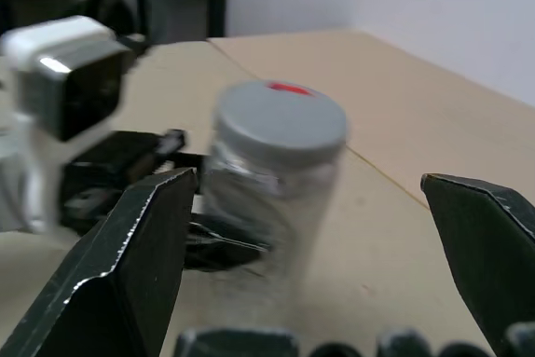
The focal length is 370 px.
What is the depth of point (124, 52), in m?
0.167
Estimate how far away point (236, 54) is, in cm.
66.5
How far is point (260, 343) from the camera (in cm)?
5.3
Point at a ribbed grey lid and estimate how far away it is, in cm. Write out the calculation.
Location: (281, 124)
Edges: (216, 124), (346, 124)
Size in the image = 346 − 216 = 130 px
True size ≈ 4.7 cm
Depth = focal length × true size ÷ size in the image = 370 × 4.7 ÷ 130 = 13.4 cm
